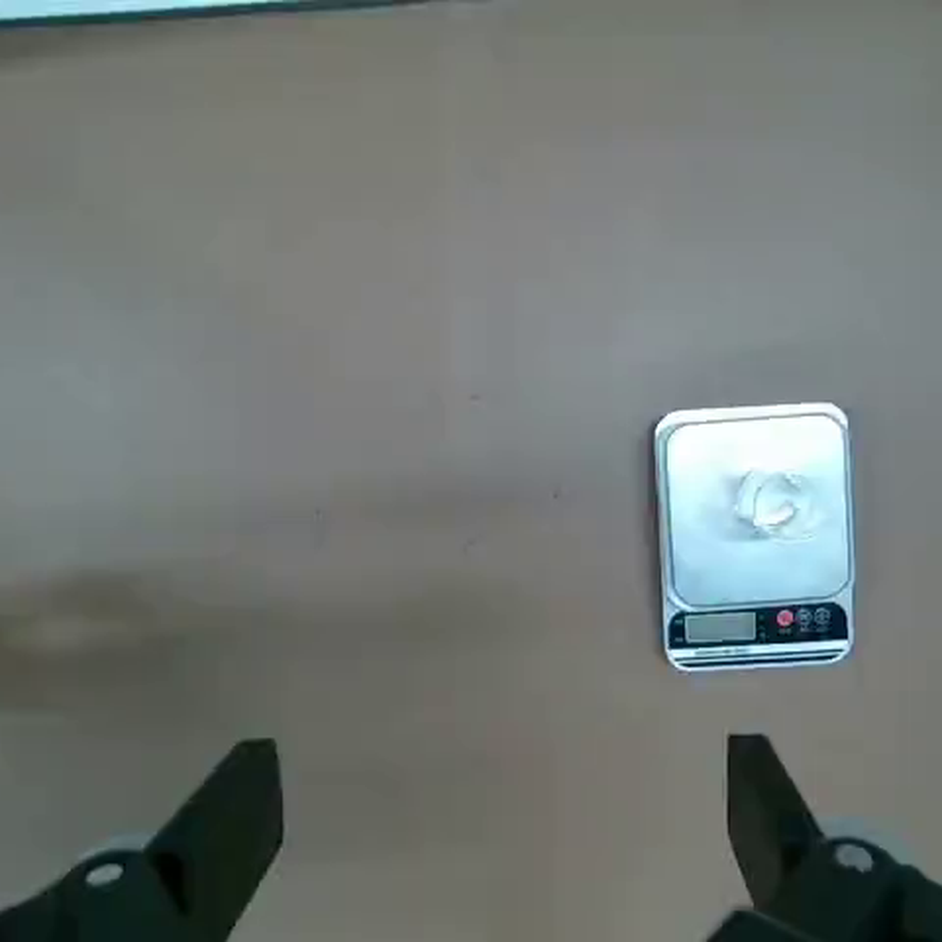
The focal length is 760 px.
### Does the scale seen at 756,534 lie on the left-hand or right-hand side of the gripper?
Right for the scale seen at 756,534.

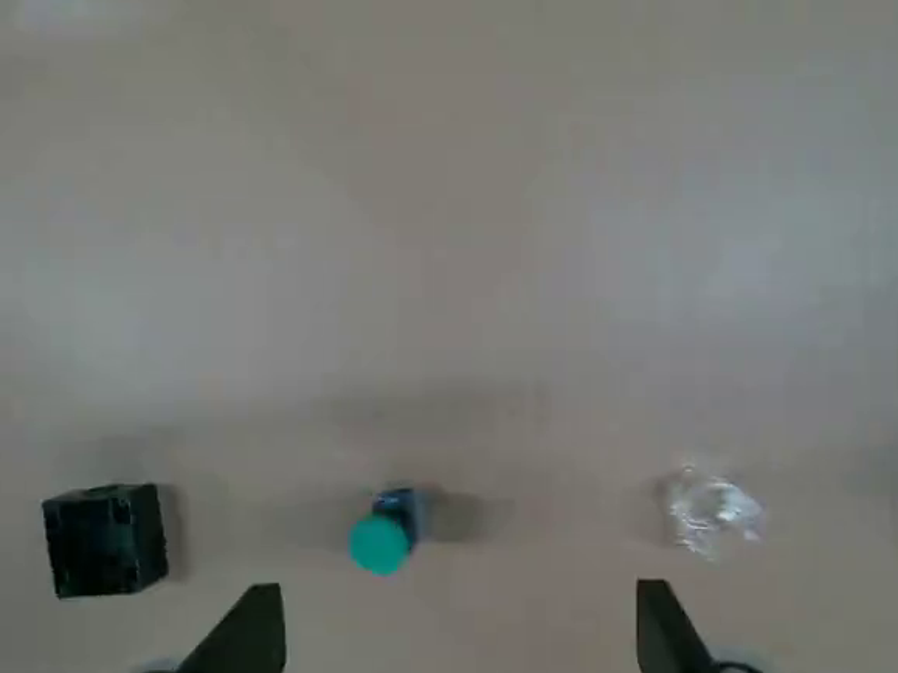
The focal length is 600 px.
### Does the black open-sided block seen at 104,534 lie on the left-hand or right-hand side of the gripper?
Left for the black open-sided block seen at 104,534.

